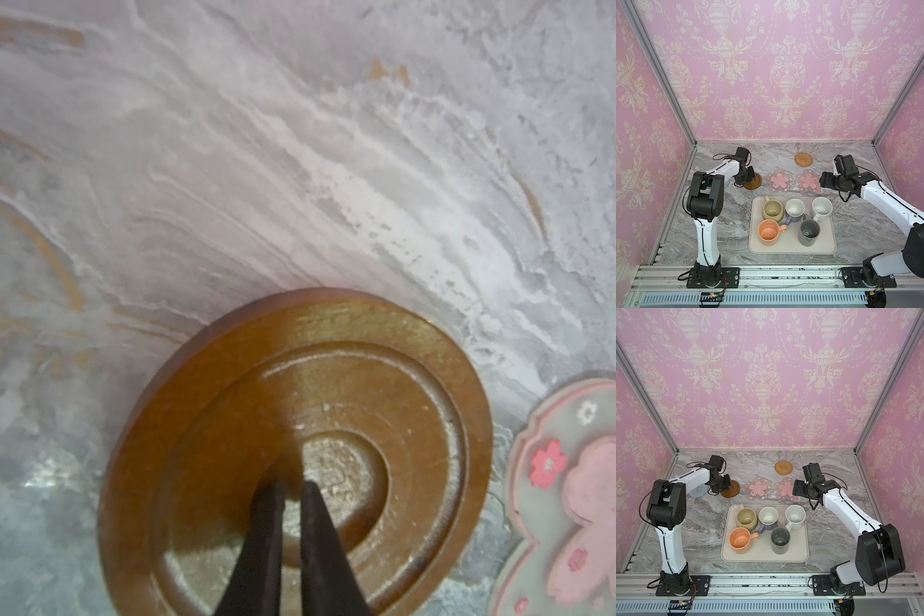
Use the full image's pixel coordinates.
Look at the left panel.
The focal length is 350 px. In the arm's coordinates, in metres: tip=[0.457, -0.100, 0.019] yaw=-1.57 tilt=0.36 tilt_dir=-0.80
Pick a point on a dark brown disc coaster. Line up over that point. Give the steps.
Dark brown disc coaster: pixel (390, 373)
Spot straight below the gripper: (282, 483)
Error right in the picture ~ 0.027 m
Error up in the picture ~ 0.033 m
Picture right, in the arm's axes = (cos(yaw), sin(yaw)) = (cos(-1.57), sin(-1.57)) = (0.001, -1.000)
Picture up, in the arm's axes = (-sin(yaw), cos(yaw)) = (1.000, 0.001)
Move = error right * picture right + error up * picture up = 0.027 * (0.001, -1.000) + 0.033 * (1.000, 0.001) = (0.033, -0.027) m
New position = tip + move = (0.457, -0.100) + (0.033, -0.027) = (0.490, -0.127) m
Length of the move = sqrt(0.033**2 + (-0.027)**2) = 0.043 m
Lined up to begin with (within 0.02 m)? 0.043 >= 0.02, so no
